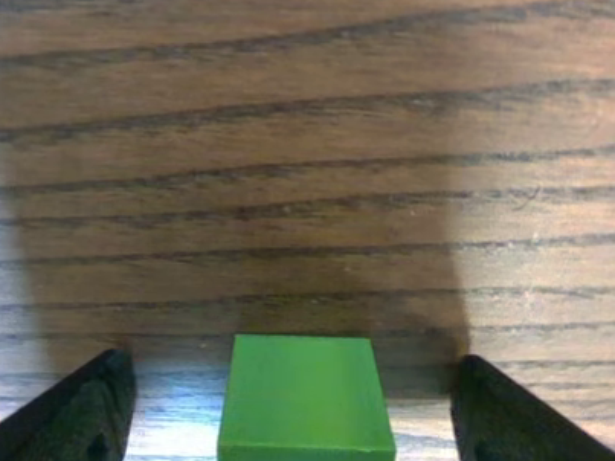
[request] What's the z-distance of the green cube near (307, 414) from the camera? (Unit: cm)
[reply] I'd say 7.4 centimeters.
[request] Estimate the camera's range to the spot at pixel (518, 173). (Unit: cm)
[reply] Maybe 8.5 centimeters.
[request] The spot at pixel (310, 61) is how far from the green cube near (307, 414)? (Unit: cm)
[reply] 5.4 centimeters or so.
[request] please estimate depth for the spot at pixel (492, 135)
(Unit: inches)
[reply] 3.3 inches or so.
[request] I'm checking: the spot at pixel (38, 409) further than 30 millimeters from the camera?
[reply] Yes
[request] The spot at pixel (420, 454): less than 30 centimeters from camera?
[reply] Yes
